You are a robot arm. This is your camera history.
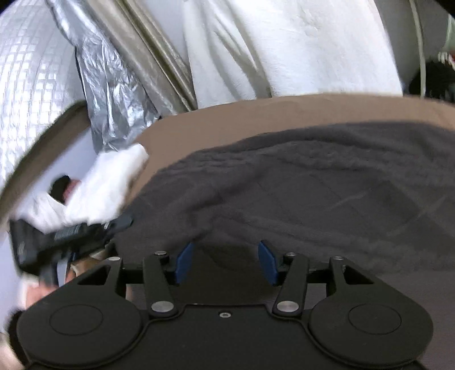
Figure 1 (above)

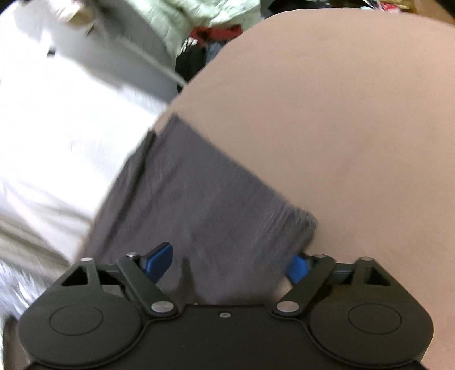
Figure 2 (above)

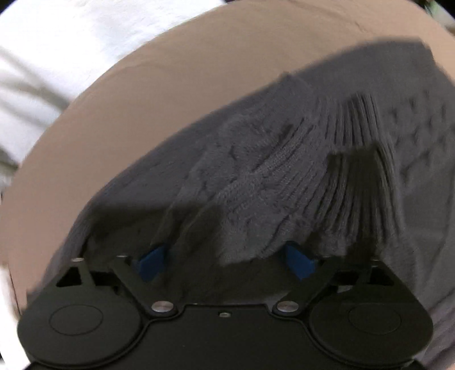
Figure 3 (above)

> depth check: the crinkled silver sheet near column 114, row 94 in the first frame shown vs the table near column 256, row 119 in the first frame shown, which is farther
The crinkled silver sheet sits farther back.
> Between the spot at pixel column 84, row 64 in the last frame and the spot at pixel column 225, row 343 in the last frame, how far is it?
23.6 inches
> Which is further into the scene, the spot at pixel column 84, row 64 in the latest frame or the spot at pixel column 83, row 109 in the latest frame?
Probably the spot at pixel column 84, row 64 in the latest frame.
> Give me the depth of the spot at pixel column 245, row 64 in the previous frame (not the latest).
Roughly 11.3 inches from the viewpoint.
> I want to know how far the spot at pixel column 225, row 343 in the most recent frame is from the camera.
Estimated at 1.7 inches.
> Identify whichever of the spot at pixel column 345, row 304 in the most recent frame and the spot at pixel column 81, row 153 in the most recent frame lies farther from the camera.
I'd go with the spot at pixel column 81, row 153 in the most recent frame.
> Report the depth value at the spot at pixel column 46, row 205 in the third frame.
Approximately 9.5 inches.
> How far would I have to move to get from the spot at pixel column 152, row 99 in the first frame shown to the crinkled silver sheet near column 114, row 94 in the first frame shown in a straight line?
I get 9.0 inches.
